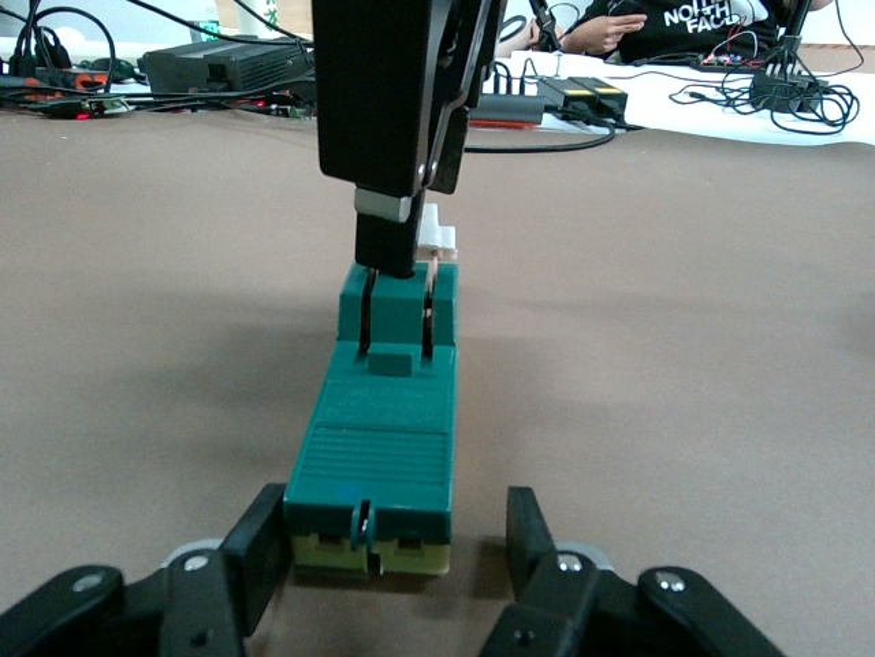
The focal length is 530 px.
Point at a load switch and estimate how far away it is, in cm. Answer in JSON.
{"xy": [384, 438], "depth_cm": 15.0}
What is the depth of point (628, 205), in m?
0.394
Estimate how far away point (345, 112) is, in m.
0.146
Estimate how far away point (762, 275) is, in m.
0.304
